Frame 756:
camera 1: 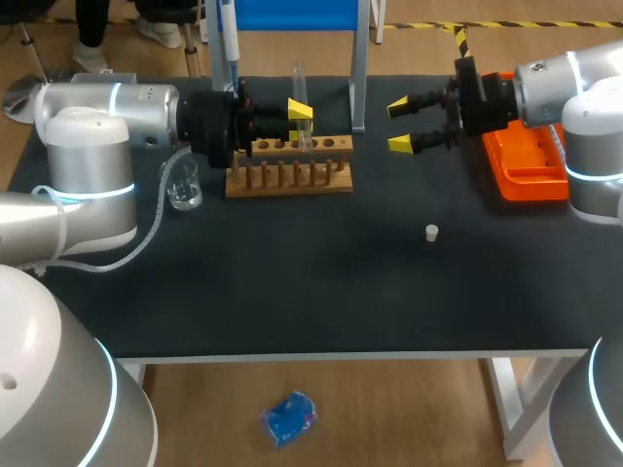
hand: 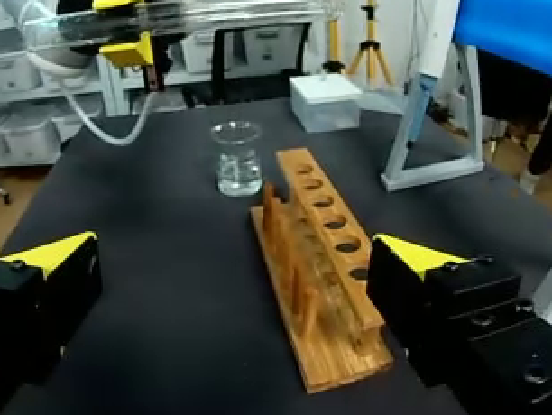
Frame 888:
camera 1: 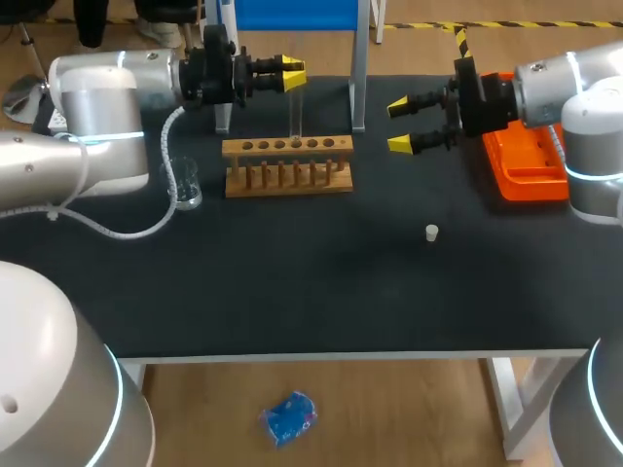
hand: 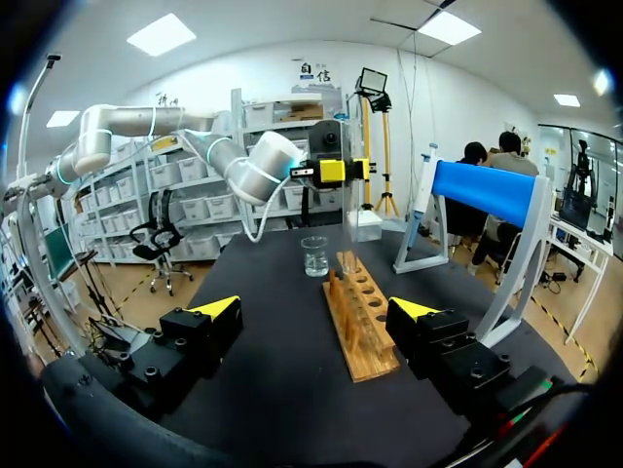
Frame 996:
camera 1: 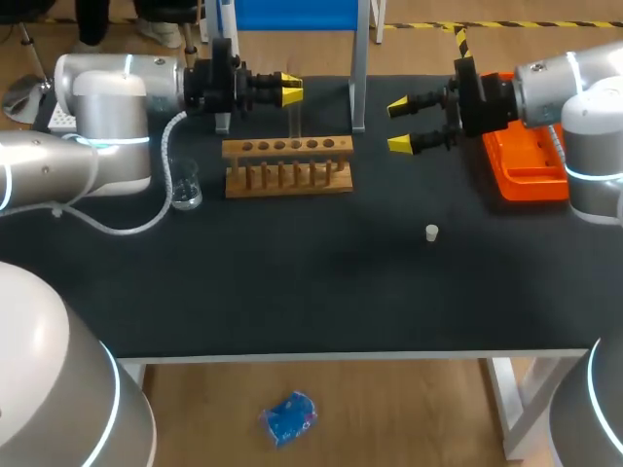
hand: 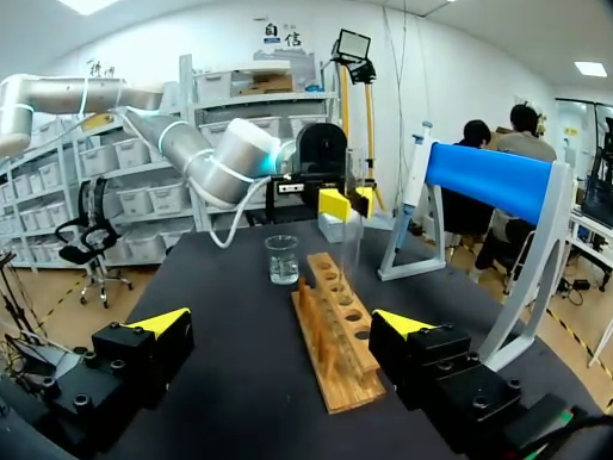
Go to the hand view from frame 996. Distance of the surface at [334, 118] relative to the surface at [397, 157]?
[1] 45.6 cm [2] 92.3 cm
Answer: [2] 92.3 cm
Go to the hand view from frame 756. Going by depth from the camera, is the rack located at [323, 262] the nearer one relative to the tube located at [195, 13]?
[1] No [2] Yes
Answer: [1] No
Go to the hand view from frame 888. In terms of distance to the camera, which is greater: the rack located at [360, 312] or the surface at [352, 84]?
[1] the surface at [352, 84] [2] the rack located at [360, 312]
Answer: [1] the surface at [352, 84]
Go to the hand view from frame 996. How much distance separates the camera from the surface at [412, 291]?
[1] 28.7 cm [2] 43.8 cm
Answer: [2] 43.8 cm
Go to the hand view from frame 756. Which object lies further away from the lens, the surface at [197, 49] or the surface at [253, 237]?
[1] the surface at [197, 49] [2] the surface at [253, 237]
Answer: [1] the surface at [197, 49]
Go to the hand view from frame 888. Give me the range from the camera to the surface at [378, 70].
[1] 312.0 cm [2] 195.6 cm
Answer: [2] 195.6 cm
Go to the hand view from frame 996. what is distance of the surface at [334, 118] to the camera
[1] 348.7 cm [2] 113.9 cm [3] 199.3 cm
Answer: [3] 199.3 cm
